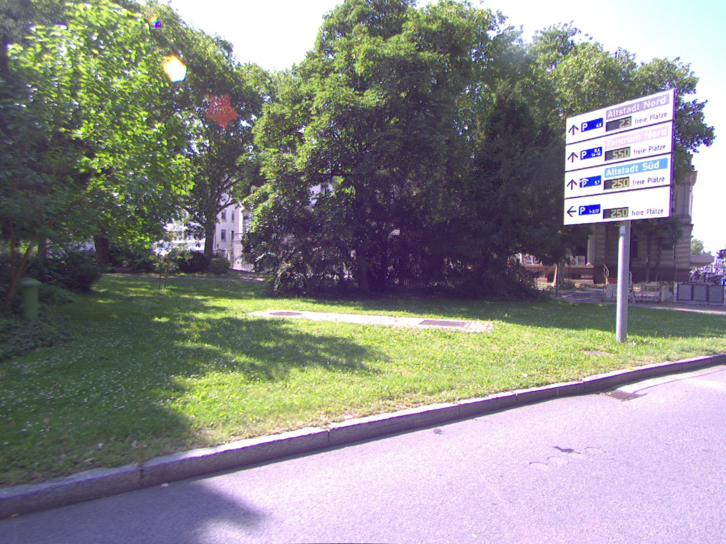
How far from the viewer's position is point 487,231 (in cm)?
1764

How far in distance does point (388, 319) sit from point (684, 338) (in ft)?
21.0

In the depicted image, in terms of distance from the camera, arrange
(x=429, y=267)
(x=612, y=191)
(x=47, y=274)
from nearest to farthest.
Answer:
(x=612, y=191)
(x=47, y=274)
(x=429, y=267)

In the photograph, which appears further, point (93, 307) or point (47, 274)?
point (47, 274)

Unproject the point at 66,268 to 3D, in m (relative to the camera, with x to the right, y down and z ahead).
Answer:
(-9.92, -0.13, 14.60)

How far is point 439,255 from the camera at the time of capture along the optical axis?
69.2ft

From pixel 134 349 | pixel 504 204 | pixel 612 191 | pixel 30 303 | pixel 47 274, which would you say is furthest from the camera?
pixel 504 204

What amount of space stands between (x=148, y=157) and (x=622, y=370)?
937 centimetres

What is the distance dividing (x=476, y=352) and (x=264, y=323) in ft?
13.5

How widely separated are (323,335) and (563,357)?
3.94 m

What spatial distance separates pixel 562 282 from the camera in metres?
40.5

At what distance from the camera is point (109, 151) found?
8729 mm

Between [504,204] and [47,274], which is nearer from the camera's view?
[47,274]

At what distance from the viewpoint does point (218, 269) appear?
109ft

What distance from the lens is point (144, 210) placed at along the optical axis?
9.38 metres

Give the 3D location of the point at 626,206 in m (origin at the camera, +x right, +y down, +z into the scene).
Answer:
(5.40, -1.28, 9.40)

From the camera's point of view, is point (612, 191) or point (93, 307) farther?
point (93, 307)

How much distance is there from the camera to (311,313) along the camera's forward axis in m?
11.3

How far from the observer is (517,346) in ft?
25.6

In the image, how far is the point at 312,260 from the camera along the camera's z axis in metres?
16.8

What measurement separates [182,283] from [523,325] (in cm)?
1518

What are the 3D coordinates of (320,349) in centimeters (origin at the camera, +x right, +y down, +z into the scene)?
(-64, 112, 669)

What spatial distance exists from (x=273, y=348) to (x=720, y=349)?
8.99 metres
